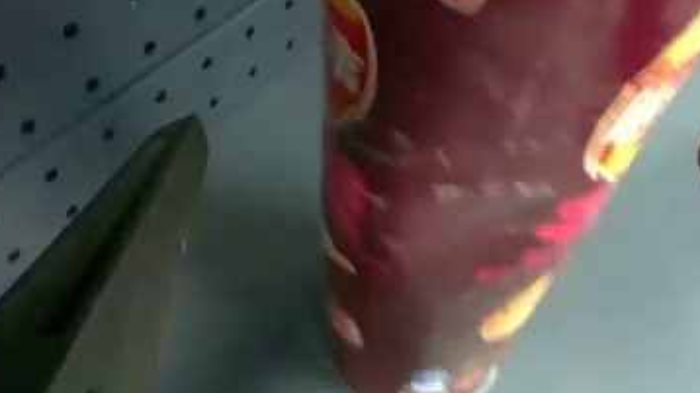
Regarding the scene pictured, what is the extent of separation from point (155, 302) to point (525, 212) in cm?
6.5

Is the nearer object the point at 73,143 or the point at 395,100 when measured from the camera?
the point at 395,100

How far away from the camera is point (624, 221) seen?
282mm

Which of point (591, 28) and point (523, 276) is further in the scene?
point (523, 276)

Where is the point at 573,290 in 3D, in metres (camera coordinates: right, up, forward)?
(0.093, -0.039, 0.263)

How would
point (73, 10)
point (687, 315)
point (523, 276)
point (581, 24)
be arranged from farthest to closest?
1. point (687, 315)
2. point (73, 10)
3. point (523, 276)
4. point (581, 24)

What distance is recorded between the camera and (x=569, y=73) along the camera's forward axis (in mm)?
88

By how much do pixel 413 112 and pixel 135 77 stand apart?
177mm

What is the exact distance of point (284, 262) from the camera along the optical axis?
0.268m

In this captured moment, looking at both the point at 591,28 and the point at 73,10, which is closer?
the point at 591,28

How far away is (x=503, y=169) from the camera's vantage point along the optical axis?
0.107 metres

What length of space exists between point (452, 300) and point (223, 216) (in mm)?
154

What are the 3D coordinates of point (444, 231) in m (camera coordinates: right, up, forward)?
(0.018, -0.007, 0.124)

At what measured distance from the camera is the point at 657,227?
0.280 m

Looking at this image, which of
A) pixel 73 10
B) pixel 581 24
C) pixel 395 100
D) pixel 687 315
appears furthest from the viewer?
pixel 687 315

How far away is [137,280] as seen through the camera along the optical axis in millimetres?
100

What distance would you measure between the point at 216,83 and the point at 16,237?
100 millimetres

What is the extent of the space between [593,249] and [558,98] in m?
0.200

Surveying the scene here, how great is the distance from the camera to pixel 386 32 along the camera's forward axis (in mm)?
95

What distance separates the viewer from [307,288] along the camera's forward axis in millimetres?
262

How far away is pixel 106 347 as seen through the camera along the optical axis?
0.294ft

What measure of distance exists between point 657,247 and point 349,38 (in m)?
0.225

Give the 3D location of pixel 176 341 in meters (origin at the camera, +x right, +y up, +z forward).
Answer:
(-0.063, -0.054, 0.249)
